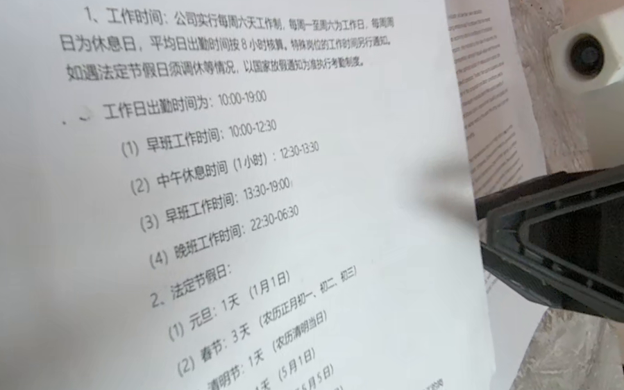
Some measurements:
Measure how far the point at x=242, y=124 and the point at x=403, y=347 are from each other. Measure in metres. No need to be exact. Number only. 0.12
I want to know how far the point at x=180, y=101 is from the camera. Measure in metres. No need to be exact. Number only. 0.14
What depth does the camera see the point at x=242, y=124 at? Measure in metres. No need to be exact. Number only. 0.16
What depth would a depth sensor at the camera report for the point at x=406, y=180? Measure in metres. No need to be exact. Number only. 0.23
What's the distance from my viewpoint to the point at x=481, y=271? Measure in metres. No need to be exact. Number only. 0.29
